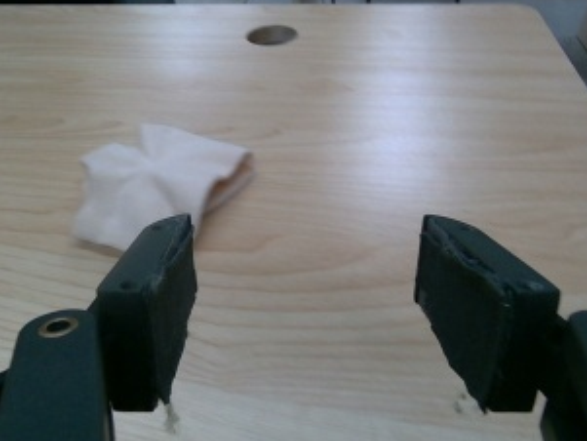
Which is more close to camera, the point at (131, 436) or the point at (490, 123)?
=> The point at (131, 436).
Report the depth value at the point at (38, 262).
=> 21.4 cm.
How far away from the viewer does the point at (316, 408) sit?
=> 16.1 cm.
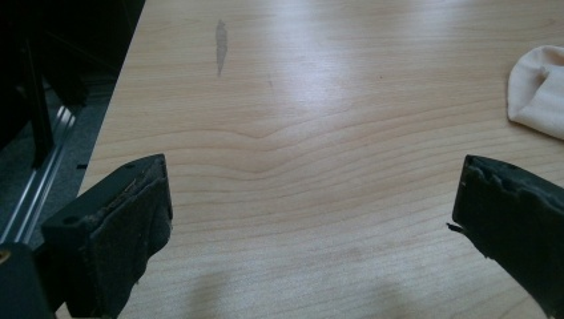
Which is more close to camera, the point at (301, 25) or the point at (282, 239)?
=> The point at (282, 239).
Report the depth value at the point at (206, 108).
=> 17.8 cm.
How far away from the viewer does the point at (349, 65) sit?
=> 21.1 cm.
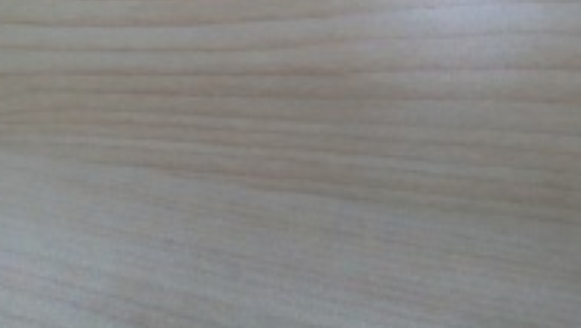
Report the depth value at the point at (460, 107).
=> 14.7 cm.
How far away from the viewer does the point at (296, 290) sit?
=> 12.5 cm.
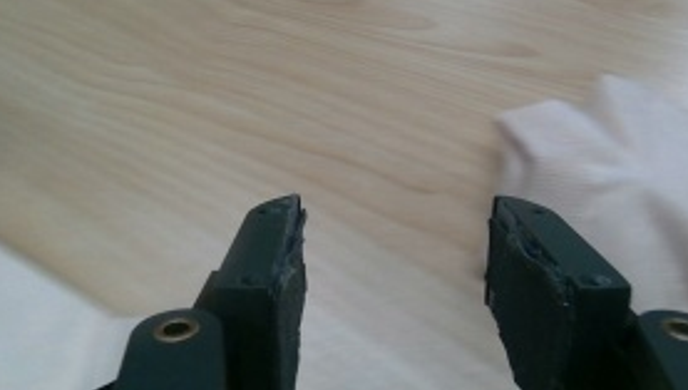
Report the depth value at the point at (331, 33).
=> 25.8 cm.
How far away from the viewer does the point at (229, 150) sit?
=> 21.3 cm.
